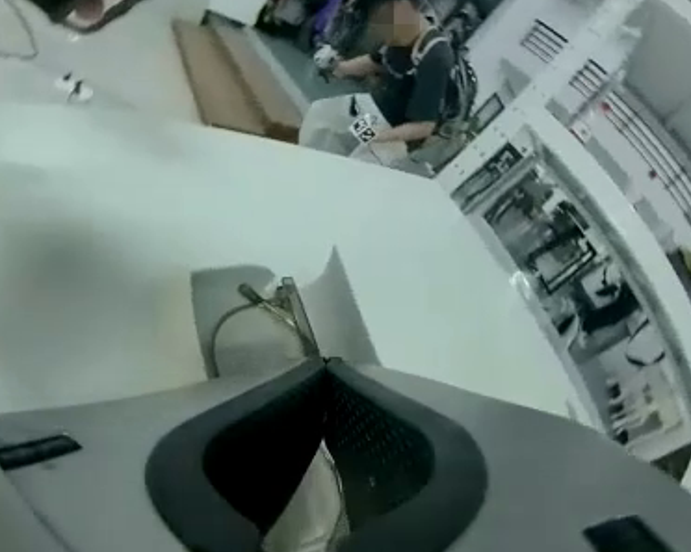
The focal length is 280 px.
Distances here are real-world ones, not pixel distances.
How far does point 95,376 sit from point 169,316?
0.04m

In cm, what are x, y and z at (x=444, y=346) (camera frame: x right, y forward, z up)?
(9.5, 26.7, -6.9)

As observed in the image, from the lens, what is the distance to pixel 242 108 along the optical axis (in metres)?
1.50

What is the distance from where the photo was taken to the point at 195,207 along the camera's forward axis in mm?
167

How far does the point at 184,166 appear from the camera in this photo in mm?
175

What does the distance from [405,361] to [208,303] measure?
154 mm

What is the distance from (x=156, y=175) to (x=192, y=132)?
64 millimetres

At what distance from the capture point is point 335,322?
14.5 cm

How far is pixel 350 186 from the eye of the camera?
31.2 centimetres

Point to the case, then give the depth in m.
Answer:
[342, 298], 0.142 m

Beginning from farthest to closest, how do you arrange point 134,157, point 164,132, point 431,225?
point 431,225
point 164,132
point 134,157

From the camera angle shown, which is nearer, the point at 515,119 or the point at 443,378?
the point at 443,378

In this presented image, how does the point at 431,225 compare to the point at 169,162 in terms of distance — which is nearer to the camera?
the point at 169,162

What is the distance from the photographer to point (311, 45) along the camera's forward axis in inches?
96.27

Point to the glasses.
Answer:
(262, 313)

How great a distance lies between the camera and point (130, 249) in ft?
0.42

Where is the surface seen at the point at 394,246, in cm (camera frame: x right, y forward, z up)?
(5.4, 30.5, 3.2)

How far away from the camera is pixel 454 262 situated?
388mm

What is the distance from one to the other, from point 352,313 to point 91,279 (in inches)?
5.06
